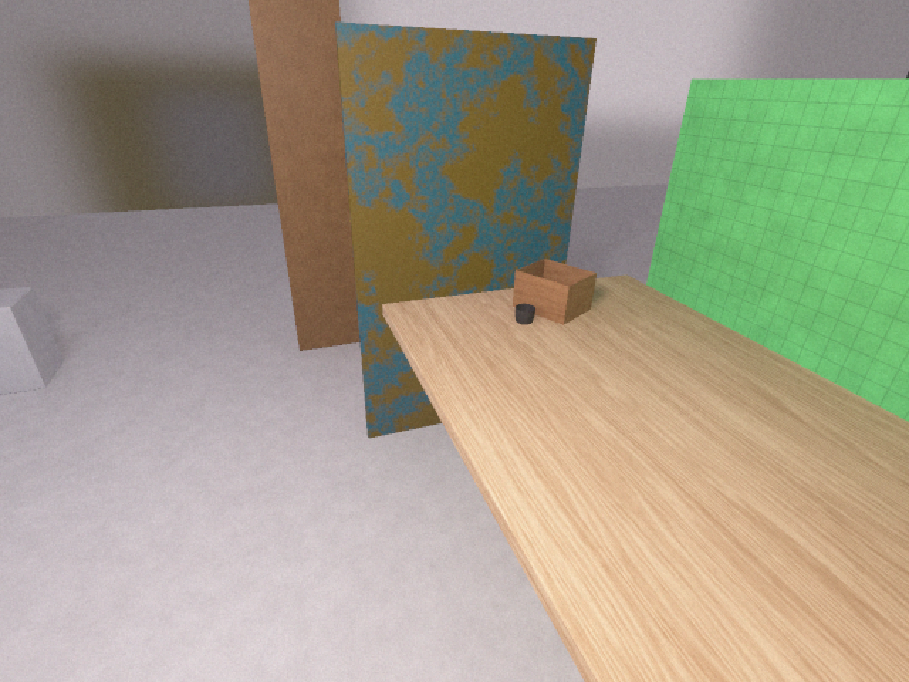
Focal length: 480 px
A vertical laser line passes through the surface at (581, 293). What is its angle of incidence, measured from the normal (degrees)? 90
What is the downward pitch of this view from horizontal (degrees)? 28
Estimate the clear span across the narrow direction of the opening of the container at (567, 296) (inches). 4.6
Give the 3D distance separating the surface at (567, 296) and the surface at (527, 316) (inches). 3.7
